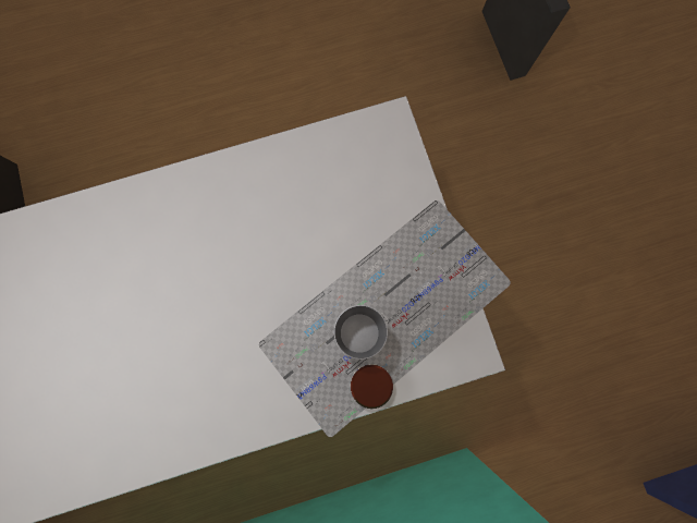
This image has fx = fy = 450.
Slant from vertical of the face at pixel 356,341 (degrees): 90
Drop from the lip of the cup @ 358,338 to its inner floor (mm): 126
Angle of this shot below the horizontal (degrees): 80
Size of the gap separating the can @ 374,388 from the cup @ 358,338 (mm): 21
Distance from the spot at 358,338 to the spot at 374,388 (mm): 107
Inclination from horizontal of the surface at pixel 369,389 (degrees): 0
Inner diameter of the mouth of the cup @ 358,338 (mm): 94
